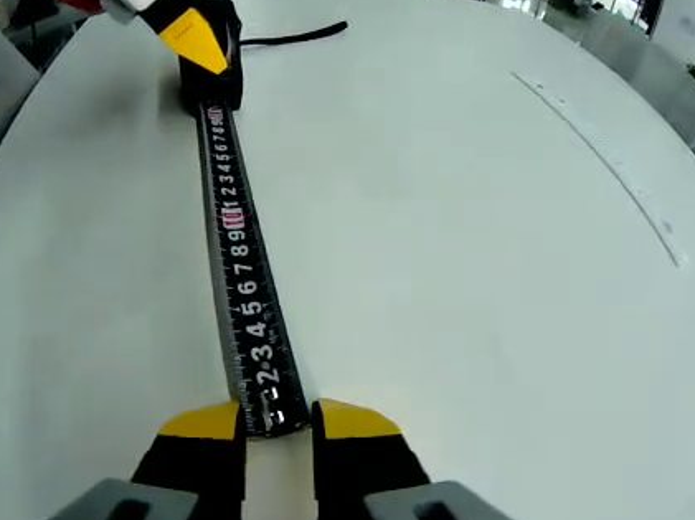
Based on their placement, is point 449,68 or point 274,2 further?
point 274,2

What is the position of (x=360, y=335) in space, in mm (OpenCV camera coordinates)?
(6, 34, 153)

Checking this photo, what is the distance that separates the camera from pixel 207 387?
0.128 meters

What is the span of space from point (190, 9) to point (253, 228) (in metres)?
0.142

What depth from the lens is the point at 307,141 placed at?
22.2 centimetres

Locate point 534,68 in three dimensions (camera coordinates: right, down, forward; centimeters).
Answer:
(29.1, -26.9, 40.7)

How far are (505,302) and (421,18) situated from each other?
47.8 cm

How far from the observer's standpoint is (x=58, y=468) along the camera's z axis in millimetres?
90

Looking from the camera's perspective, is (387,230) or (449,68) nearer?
(387,230)

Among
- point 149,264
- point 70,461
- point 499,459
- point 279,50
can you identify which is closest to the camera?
point 70,461

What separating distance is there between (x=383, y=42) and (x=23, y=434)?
0.467 metres

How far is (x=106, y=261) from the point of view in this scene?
5.89 inches

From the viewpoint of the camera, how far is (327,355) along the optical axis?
0.477 feet

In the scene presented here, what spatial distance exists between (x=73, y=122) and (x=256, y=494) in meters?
0.300

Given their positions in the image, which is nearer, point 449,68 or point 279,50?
point 279,50

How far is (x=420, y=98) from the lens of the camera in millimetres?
280

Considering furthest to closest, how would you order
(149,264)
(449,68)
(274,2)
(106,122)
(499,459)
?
1. (274,2)
2. (449,68)
3. (106,122)
4. (149,264)
5. (499,459)

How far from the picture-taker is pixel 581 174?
0.865ft

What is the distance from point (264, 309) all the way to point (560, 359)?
0.514 feet

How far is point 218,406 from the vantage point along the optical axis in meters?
0.095

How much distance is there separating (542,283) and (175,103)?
0.957ft

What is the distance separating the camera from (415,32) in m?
0.394

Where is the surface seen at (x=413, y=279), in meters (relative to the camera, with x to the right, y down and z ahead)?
(0.033, 0.010, 0.173)
